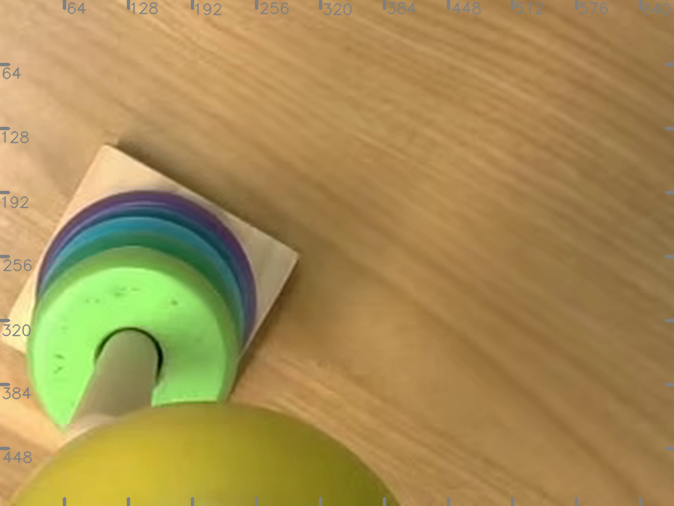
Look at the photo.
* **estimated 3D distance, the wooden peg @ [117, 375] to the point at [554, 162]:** 21.8 cm
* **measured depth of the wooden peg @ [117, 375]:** 16.7 cm
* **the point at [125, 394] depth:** 16.1 cm
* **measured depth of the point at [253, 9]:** 30.1 cm
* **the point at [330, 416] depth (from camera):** 32.7 cm
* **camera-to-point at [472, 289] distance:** 33.1 cm
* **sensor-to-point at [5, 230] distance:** 29.4 cm
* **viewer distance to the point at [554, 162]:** 33.0 cm
